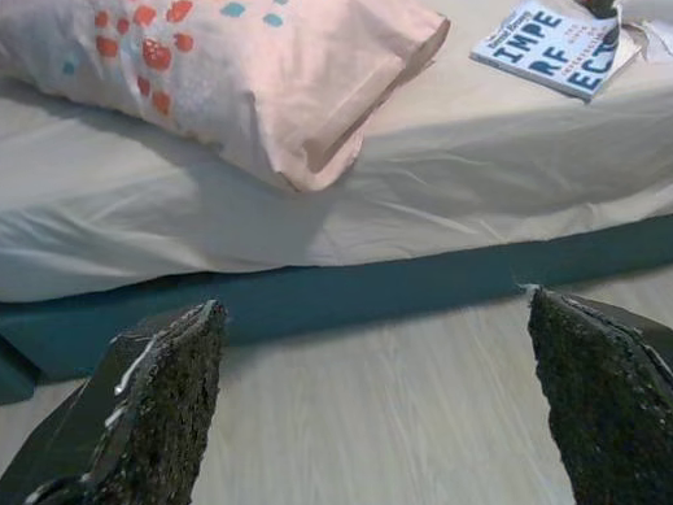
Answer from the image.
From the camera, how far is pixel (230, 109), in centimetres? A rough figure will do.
About 56 centimetres.
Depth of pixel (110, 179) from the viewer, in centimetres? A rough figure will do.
About 66 centimetres.
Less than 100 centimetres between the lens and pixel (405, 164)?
Yes.
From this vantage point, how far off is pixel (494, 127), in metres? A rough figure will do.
About 0.69 metres.
